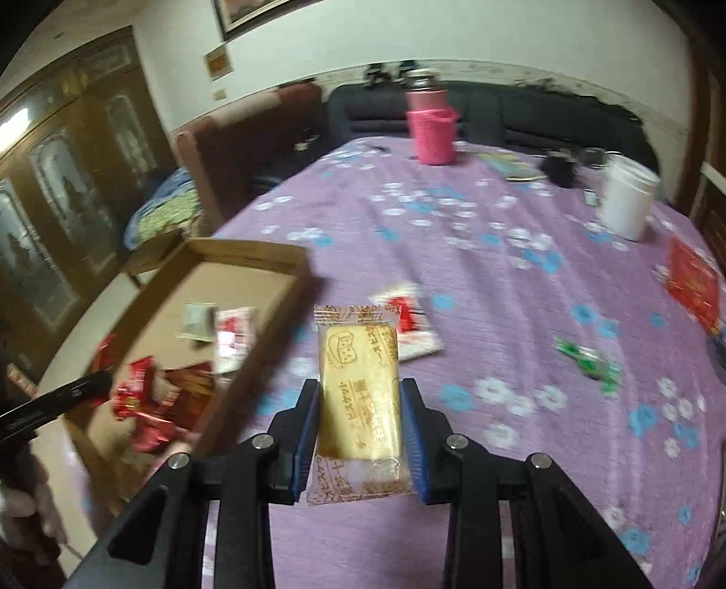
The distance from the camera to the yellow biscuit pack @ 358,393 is 12.0 centimetres.
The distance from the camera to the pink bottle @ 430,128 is 43.1 centimetres.
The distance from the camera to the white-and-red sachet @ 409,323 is 22.4 centimetres.
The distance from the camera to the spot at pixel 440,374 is 20.7 centimetres.
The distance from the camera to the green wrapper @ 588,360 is 17.3 centimetres.
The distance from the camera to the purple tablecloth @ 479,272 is 27.1 centimetres.
